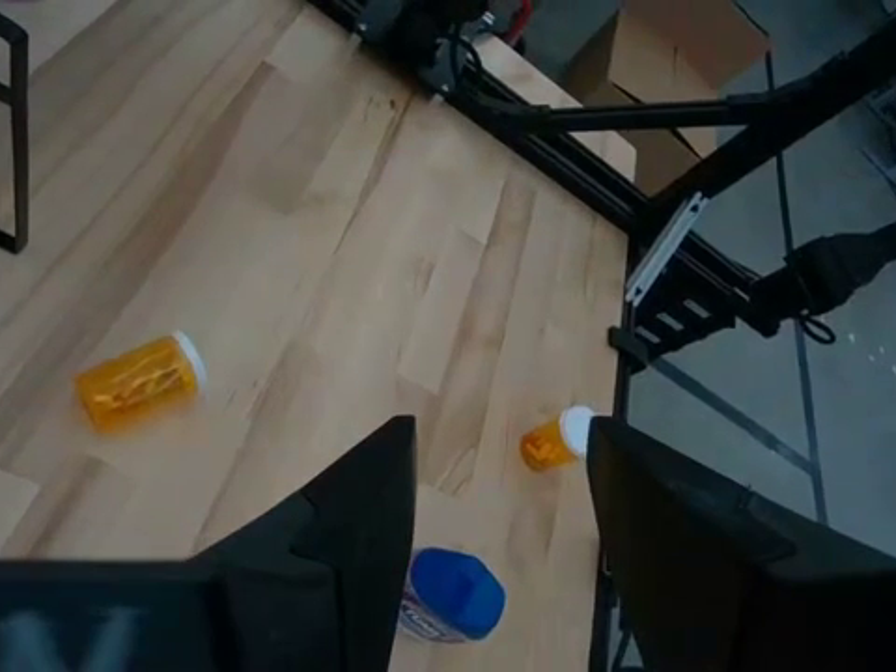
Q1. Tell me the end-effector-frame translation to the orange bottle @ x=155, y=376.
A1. left by 0.197 meters; down by 0.094 meters; forward by 0.250 meters

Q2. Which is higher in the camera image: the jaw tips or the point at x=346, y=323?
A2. the point at x=346, y=323

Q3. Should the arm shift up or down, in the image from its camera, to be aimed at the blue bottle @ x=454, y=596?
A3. down

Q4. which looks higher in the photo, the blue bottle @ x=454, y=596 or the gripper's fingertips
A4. the gripper's fingertips

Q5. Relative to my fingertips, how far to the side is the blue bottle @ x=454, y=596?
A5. left by 0.009 meters

